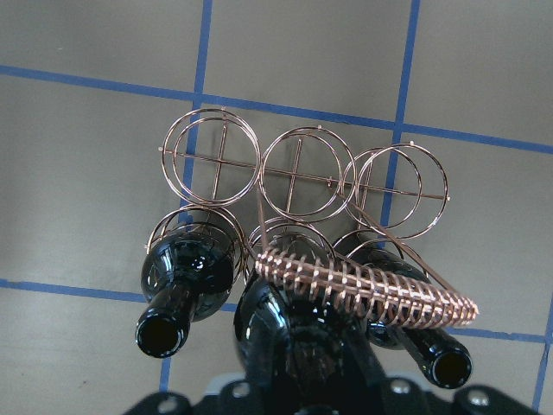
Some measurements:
(1) In this image, which is closer: pixel 299,392 or pixel 162,366? Tell me briefly.
Solution: I'd say pixel 299,392.
(2) Checking: how far is pixel 27,307 from my camera right now? In centimeters, please. Tell me briefly.
Solution: Roughly 46.1 centimetres.
(3) pixel 107,383 or pixel 249,308 nearer to camera
Tell me briefly.
Solution: It's pixel 249,308.
(4) i need the depth for pixel 241,105
In centimeters, please. Tell me briefly.
Solution: It's 45.9 centimetres away.
(5) From where this photo was taken, how far away is pixel 404,177? In centimeters, please. Tell me briefly.
Solution: 48.1 centimetres.
(6) How far from pixel 27,307 is pixel 241,105? In centimeters, please. Tell me briefly.
Solution: Close to 34.1 centimetres.
